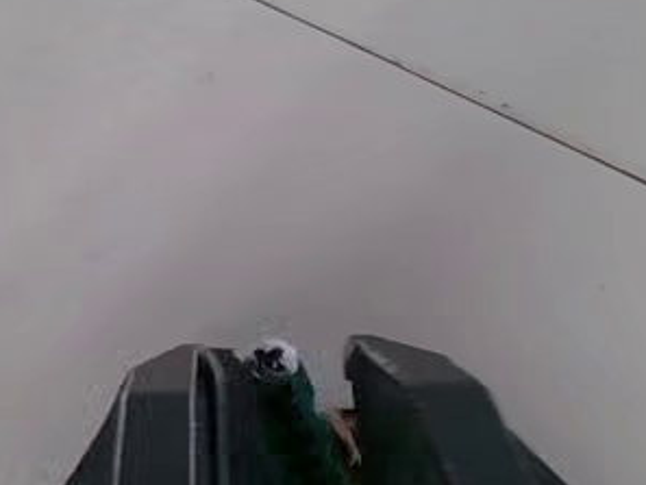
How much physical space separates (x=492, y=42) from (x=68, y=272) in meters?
0.09

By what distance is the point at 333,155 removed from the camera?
13.8 centimetres

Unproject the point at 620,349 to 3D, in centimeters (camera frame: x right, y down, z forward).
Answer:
(3.9, 1.4, 11.9)

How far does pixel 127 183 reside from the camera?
13.1cm

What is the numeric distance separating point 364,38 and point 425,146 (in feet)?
0.09

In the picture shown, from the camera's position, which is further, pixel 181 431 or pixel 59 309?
pixel 59 309

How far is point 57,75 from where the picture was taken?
14.6cm

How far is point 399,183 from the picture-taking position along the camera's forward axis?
0.14 metres

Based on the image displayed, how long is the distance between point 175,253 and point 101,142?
26mm

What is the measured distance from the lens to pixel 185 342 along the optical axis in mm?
112

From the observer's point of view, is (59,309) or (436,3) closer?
(59,309)

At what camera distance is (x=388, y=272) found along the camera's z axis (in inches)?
4.82

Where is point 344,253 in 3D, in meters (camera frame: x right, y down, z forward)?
(0.003, 0.002, 0.124)

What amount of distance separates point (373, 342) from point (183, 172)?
1.86 inches

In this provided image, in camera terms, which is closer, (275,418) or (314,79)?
(275,418)

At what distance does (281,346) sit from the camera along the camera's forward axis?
4.24 inches

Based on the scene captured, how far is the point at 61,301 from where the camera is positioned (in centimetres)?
11.6

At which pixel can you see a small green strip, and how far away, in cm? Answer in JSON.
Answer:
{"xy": [307, 483], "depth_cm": 9.2}
